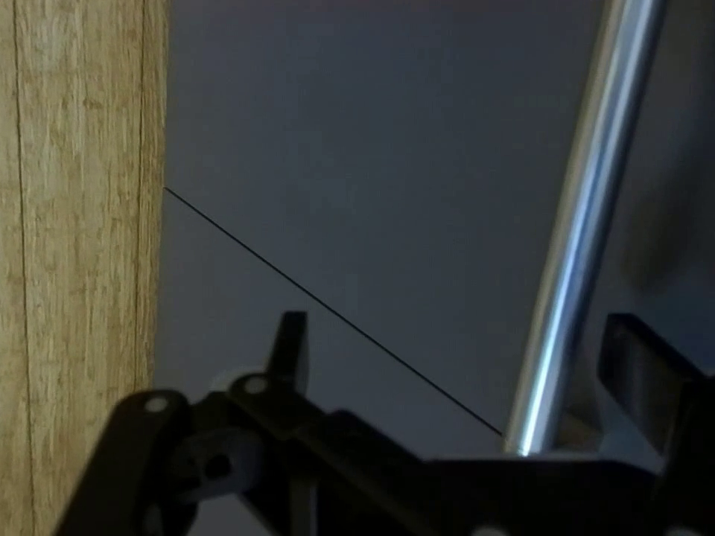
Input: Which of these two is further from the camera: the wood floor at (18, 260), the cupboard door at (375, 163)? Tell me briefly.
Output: The wood floor, by depth.
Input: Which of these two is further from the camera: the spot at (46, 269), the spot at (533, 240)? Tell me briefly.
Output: The spot at (46, 269), by depth.
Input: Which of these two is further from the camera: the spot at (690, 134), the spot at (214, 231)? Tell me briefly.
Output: The spot at (214, 231), by depth.
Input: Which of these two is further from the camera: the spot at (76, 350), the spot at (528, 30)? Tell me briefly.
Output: The spot at (76, 350), by depth.
